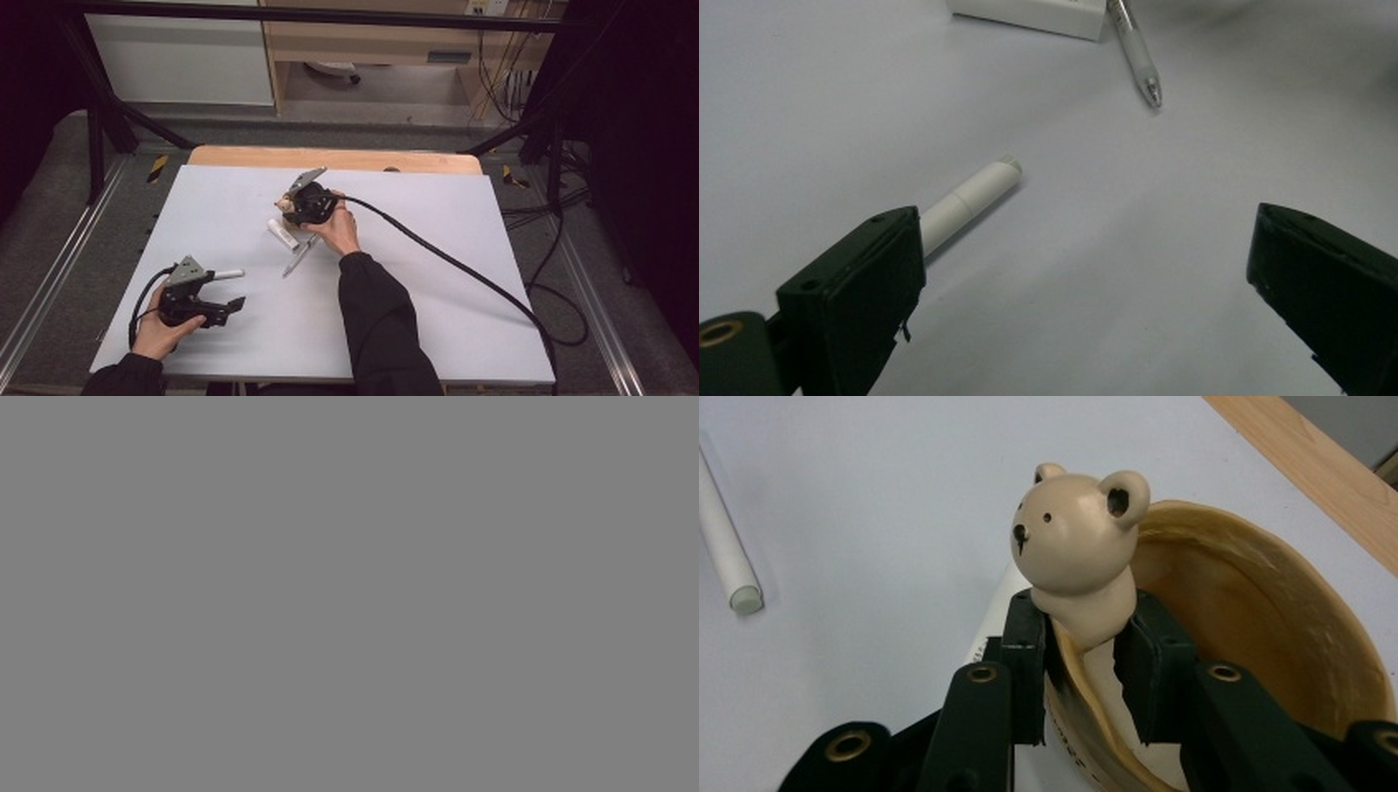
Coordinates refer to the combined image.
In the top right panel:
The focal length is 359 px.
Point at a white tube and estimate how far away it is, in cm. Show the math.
Location: (972, 199)
Endpoints: (955, 189), (976, 216)
Span in pixels = √((976 − 955)² + (216 − 189)²) = 34 px
Actual span ≈ 1.3 cm
Distance from the camera = focal length × actual span ÷ span in pixels = 359 × 1.3 ÷ 34 = 13.7 cm
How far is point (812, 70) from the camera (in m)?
0.175
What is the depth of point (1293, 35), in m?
0.235
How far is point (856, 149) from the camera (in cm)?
15.2
